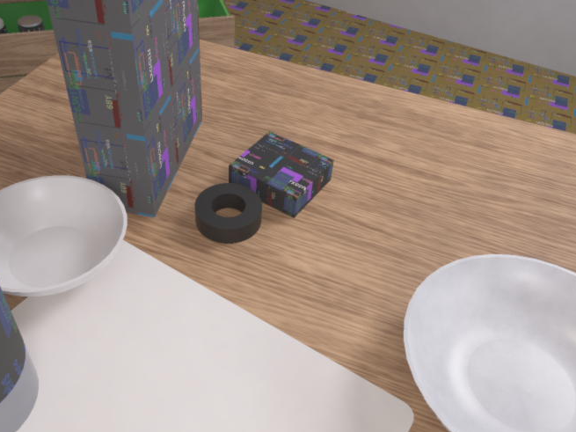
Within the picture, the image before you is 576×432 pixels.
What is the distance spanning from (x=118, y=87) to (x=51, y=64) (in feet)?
1.106

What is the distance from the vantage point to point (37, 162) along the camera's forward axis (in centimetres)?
59.4

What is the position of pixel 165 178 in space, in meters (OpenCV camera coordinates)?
(-0.119, -0.037, 0.561)

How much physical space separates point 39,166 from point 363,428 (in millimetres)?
408

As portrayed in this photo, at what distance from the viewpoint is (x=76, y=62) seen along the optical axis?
1.454ft

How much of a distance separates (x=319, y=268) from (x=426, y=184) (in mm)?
169

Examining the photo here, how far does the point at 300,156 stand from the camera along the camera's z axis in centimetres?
58.6

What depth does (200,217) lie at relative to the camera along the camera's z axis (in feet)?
1.726

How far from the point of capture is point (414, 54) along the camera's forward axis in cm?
260.9

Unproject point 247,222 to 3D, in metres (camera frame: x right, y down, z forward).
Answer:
(-0.037, 0.006, 0.526)

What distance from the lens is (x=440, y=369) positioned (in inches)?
17.43

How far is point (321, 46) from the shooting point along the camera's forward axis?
102.60 inches

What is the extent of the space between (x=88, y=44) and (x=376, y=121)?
36.1cm

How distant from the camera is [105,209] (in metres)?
0.518

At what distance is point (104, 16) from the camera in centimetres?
41.2

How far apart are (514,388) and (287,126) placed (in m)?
0.367

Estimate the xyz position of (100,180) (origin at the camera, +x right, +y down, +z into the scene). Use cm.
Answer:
(-17.1, -3.2, 52.7)
